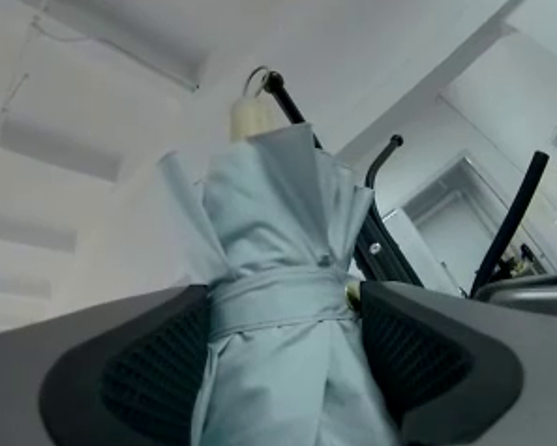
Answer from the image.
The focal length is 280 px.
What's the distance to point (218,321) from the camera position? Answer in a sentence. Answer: The depth is 0.10 m.
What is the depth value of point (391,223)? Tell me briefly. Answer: 3.05 m from the camera.
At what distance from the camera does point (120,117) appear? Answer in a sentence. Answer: The camera is 2.29 m from point (120,117).
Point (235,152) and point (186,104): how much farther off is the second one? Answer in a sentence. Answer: The gap is 2.13 m.
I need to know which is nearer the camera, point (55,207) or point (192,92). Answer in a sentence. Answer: The closer one is point (192,92).
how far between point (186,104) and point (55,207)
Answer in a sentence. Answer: I get 2.15 m.
